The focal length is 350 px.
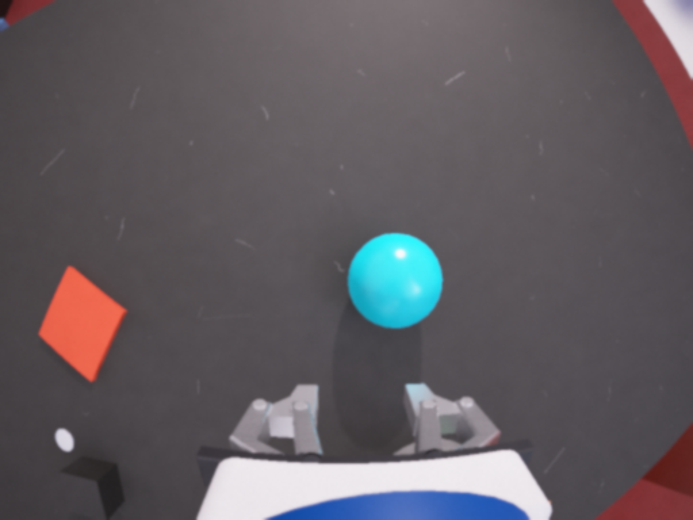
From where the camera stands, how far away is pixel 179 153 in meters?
0.228

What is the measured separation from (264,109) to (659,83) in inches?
25.01

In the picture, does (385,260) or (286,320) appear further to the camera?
(286,320)

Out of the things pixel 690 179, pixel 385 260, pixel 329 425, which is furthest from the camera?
pixel 690 179

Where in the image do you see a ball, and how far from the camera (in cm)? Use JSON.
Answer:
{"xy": [394, 280], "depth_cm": 18.1}

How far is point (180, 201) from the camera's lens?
0.733 feet

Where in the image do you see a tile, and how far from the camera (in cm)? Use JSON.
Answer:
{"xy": [81, 324], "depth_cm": 19.4}

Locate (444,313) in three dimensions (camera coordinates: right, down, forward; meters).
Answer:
(0.071, 0.039, 0.241)

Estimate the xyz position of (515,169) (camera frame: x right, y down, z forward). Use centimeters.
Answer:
(14.6, -7.8, 27.0)

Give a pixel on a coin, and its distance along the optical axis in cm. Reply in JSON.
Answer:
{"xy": [65, 439], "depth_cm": 18.0}

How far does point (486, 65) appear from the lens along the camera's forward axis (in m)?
0.284

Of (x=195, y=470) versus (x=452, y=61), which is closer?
(x=195, y=470)

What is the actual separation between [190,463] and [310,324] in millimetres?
136

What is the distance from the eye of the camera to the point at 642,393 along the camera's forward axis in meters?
0.266

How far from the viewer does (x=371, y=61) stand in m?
0.263

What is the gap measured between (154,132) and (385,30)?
0.723ft

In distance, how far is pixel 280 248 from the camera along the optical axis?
23.0 centimetres

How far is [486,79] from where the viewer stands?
28.1 centimetres

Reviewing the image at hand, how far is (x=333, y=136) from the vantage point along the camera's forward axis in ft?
0.812

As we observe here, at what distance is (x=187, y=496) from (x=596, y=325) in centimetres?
37.4
